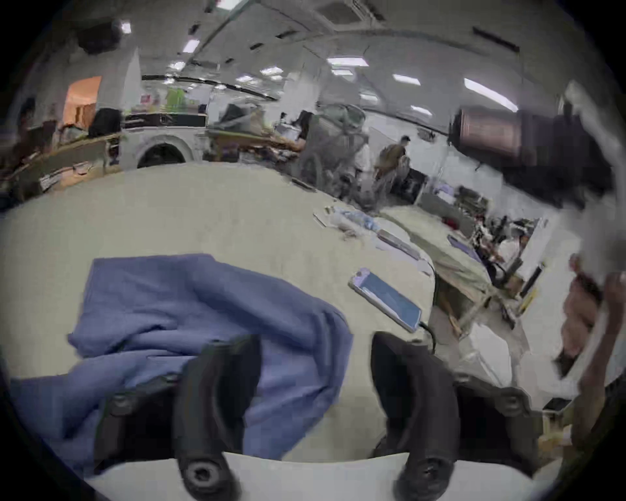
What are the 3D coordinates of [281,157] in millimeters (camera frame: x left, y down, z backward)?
(247, -724, -1306)

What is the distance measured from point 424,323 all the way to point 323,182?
1220 millimetres

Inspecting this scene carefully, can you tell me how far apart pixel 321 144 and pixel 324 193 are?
0.545 meters

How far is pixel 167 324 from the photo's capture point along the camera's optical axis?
0.154 metres

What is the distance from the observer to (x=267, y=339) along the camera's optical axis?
0.595 ft

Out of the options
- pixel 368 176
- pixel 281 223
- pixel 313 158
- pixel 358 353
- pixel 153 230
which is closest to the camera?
pixel 358 353

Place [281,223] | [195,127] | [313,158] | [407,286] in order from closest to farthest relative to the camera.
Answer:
[407,286] → [281,223] → [195,127] → [313,158]

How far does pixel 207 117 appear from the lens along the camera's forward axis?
888 millimetres

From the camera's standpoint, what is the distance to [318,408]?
137 mm

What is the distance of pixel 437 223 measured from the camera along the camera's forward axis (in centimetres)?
211.9

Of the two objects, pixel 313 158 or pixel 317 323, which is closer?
pixel 317 323

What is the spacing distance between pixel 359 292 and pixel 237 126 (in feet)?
4.659

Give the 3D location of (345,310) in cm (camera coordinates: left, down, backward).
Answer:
(-5.0, 9.2, -27.4)

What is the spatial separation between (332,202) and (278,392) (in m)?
0.737

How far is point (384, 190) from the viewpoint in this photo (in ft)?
6.479

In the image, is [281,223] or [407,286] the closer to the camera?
[407,286]

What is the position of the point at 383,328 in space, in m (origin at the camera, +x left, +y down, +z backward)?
(-0.110, 0.122, -0.264)

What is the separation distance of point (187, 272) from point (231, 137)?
1.267 meters

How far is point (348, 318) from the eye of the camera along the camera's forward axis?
0.263 meters

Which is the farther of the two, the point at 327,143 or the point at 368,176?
the point at 368,176

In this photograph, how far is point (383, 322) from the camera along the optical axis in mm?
276

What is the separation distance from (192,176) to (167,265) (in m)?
0.562

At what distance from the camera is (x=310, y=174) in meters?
1.321
